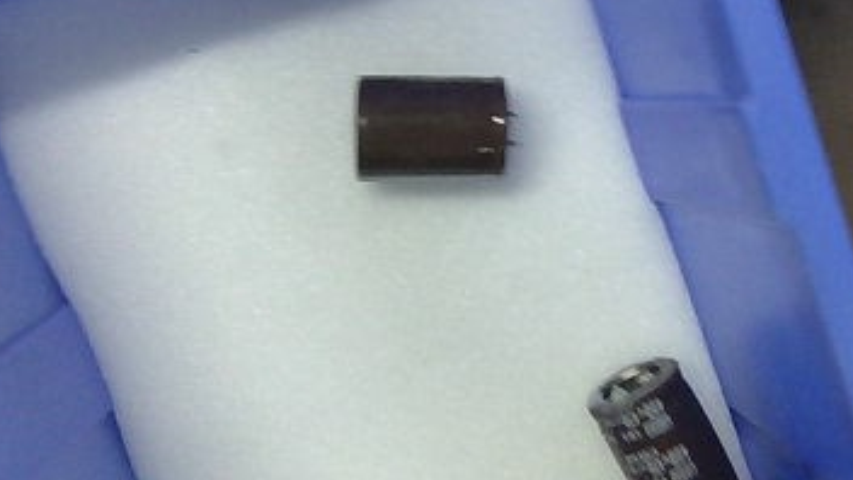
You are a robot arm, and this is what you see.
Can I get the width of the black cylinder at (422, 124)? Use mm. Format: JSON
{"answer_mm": 27}
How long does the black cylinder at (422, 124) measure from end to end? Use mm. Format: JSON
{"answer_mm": 42}
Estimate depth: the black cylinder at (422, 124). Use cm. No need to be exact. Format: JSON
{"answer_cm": 31}
